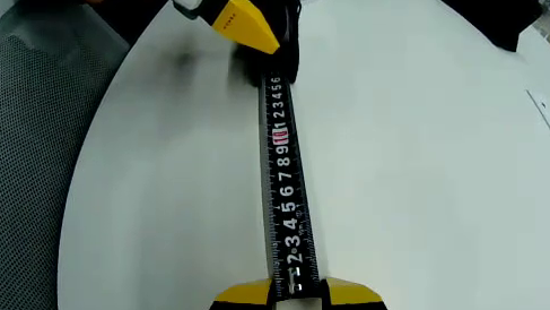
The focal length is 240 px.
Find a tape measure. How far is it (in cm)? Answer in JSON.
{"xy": [290, 244], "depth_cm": 12.3}
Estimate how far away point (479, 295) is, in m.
0.108
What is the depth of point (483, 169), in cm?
15.4
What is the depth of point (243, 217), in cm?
14.5
